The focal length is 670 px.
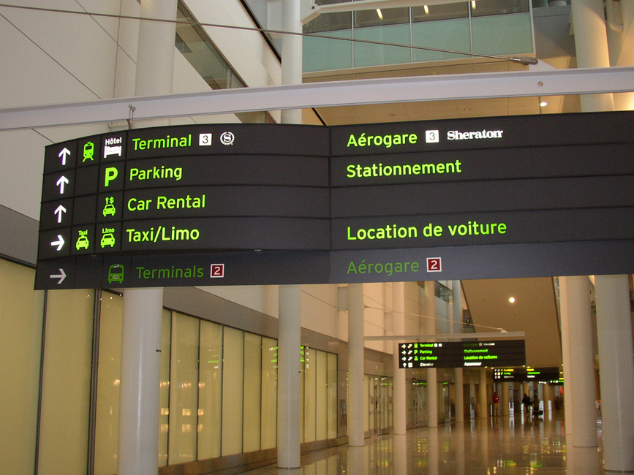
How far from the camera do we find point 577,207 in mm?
6022

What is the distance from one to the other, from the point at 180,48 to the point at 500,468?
11.8 metres

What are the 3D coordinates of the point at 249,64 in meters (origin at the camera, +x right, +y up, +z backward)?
(-1.86, 4.78, -18.67)

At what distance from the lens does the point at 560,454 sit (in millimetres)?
18801

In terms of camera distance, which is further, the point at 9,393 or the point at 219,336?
the point at 219,336

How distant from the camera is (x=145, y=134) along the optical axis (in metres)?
6.66

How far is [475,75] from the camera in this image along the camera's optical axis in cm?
617

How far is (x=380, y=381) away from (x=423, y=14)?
63.4 ft

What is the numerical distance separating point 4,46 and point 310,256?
18.0 feet

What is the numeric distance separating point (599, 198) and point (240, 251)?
3.29 metres

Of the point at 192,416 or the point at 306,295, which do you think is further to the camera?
the point at 306,295

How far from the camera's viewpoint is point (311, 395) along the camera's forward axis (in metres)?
22.8

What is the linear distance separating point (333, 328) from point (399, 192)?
66.5 ft

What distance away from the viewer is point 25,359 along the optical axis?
950 cm

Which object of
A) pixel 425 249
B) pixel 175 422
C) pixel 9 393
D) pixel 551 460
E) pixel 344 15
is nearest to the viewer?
pixel 425 249

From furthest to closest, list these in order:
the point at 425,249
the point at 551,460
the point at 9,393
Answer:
the point at 551,460 > the point at 9,393 > the point at 425,249

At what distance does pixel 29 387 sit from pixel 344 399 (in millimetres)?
18085

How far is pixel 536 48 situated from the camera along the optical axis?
19.2m

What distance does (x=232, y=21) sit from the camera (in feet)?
56.5

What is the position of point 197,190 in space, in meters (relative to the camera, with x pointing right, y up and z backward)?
(-1.11, 0.44, -6.32)

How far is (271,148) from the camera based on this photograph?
6.46 metres

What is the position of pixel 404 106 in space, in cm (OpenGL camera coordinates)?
(263, 393, -2016)

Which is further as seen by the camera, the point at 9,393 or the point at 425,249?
the point at 9,393
